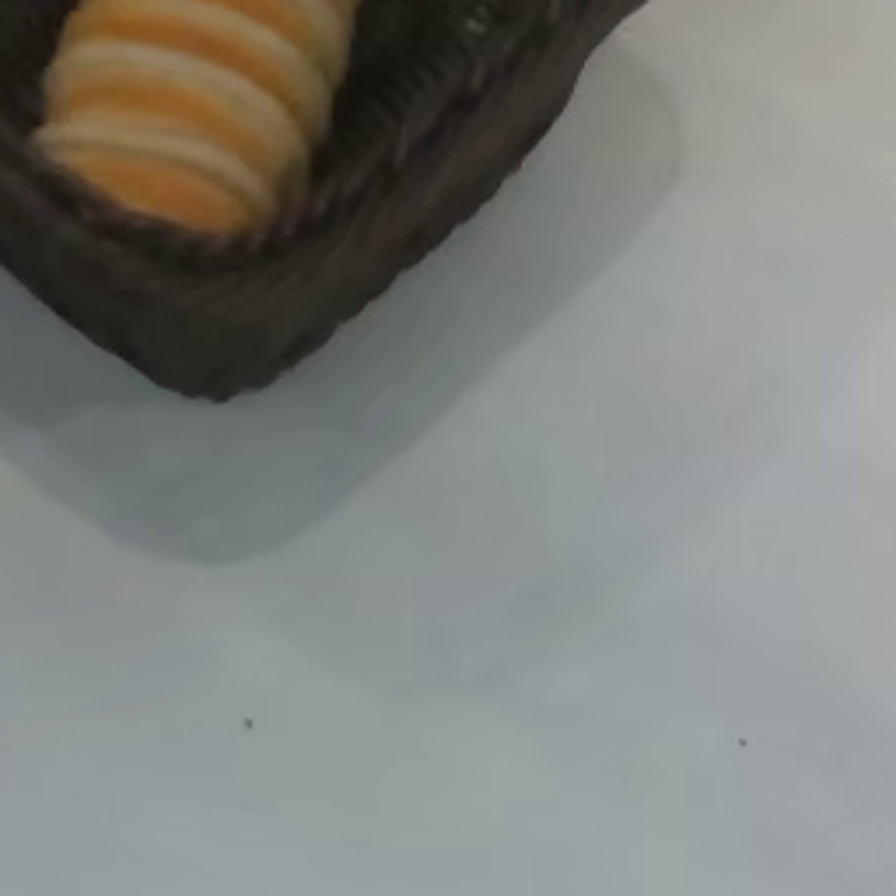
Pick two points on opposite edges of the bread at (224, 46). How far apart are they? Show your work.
Actual span ≈ 6.3 cm
Opposite edges: (78, 2), (342, 83)
Apparent span = √((342 − 78)² + (83 − 2)²) = 276 px
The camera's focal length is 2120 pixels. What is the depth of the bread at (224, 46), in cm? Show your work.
Depth = focal length × actual span / apparent span = 2120 × 6.3 / 276 = 48.4 cm
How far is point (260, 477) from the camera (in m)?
0.495
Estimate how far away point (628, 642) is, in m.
0.480
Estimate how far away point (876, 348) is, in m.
0.518
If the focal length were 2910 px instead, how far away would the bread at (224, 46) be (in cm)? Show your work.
Depth = focal length × actual span / apparent span = 2910 × 6.3 / 276 = 66.4 cm
